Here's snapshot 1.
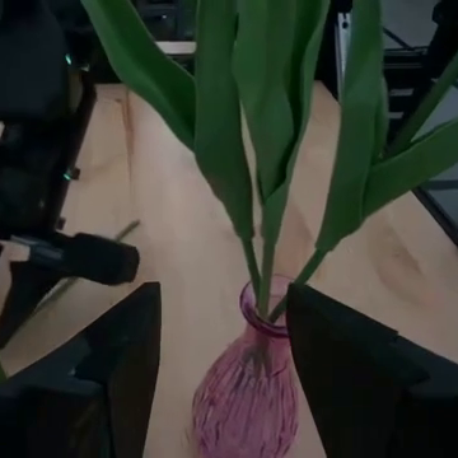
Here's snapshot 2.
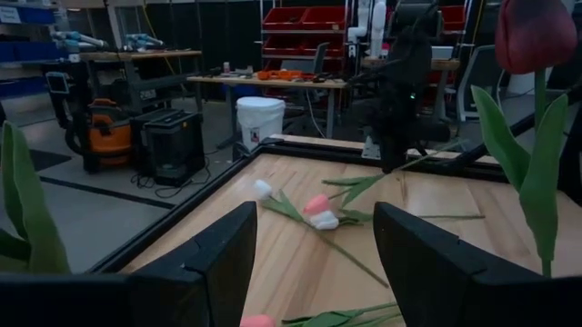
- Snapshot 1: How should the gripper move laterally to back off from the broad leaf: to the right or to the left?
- Right.
